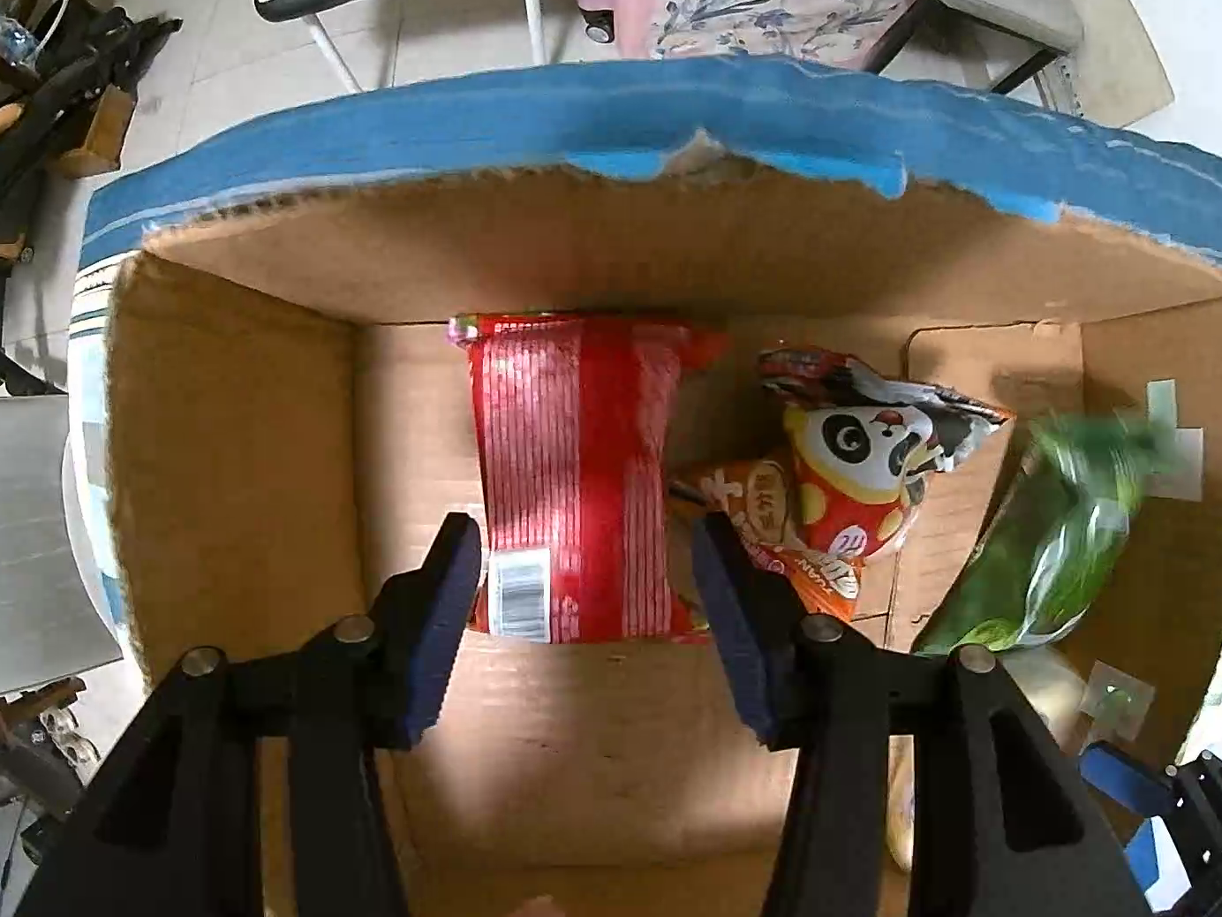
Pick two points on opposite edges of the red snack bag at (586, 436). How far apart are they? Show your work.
Physical span ≈ 9.1 cm
Opposite edges: (585, 316), (589, 641)
Span in pixels = √((589 − 585)² + (641 − 316)²) = 325 px
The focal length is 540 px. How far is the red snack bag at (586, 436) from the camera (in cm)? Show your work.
Distance = focal length × physical span / span in pixels = 540 × 9.1 / 325 = 15.1 cm
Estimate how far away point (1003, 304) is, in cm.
13.9
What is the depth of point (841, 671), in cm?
6.2
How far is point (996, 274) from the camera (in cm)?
10.8
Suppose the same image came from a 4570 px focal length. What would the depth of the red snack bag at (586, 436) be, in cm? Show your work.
Distance = focal length × physical span / span in pixels = 4570 × 9.1 / 325 = 128.0 cm
